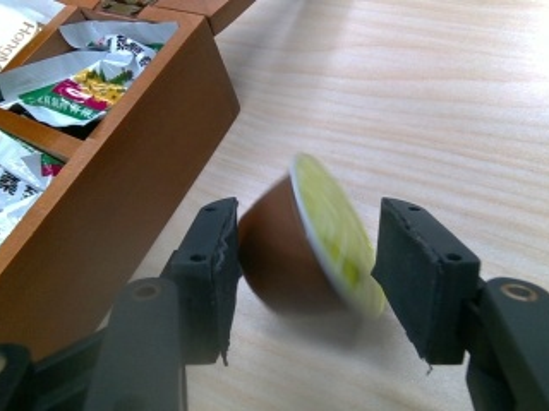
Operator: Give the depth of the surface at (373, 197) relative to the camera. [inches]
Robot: 5.8 in
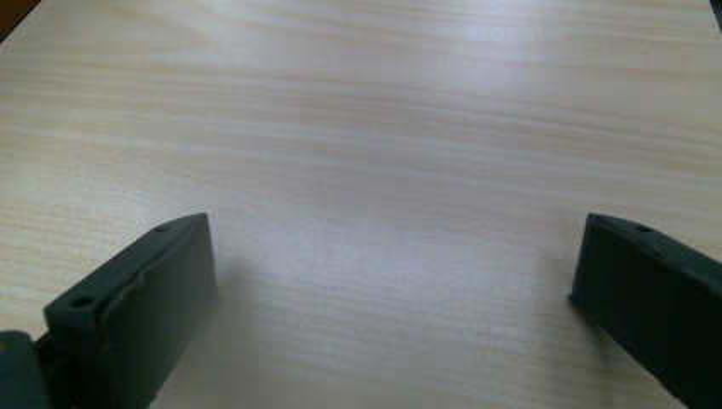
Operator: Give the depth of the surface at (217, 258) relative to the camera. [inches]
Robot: 4.1 in
